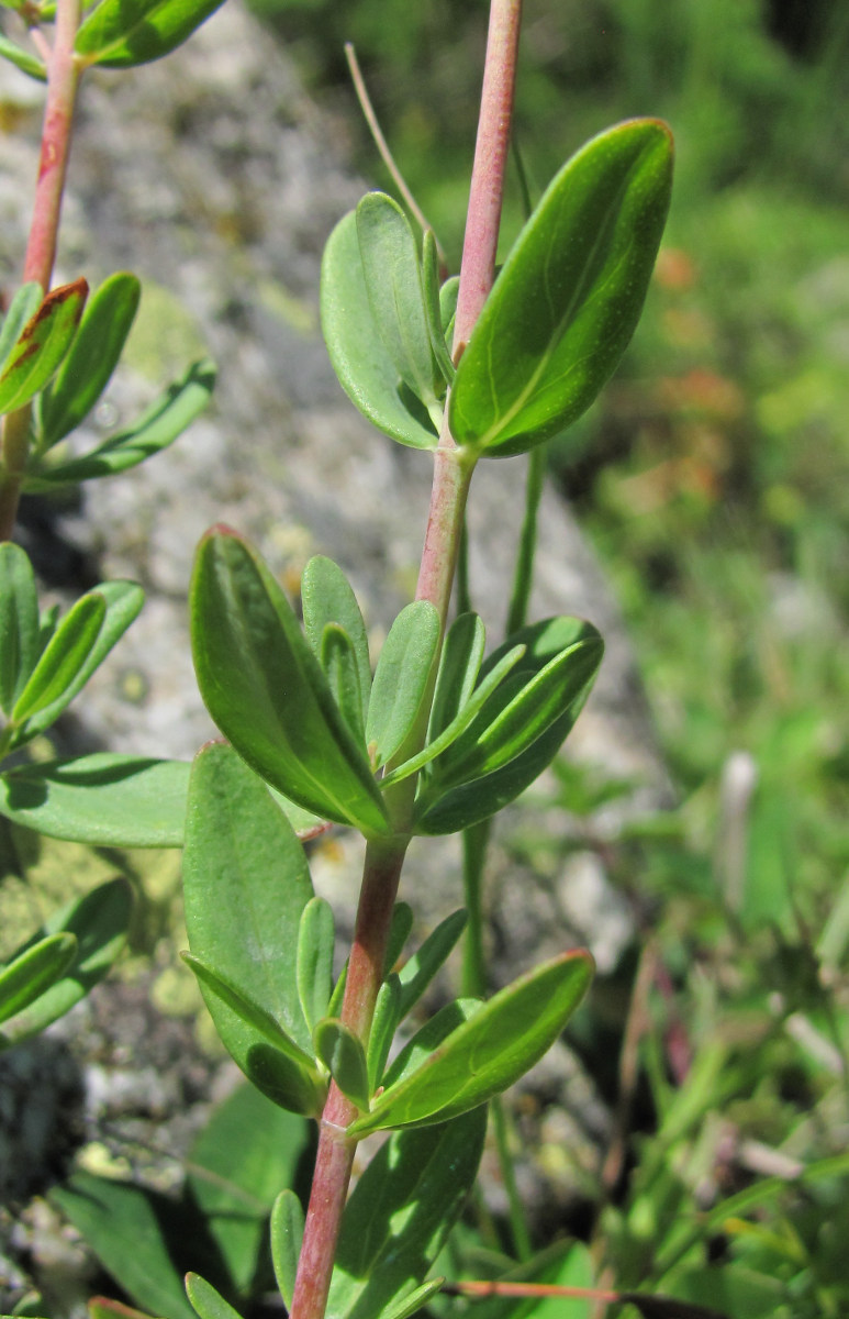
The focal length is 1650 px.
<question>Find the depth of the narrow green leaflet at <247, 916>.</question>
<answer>~10.2 centimetres.</answer>
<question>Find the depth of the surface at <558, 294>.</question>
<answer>~9.1 centimetres.</answer>
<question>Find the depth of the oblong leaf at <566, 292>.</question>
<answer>~9.1 centimetres.</answer>
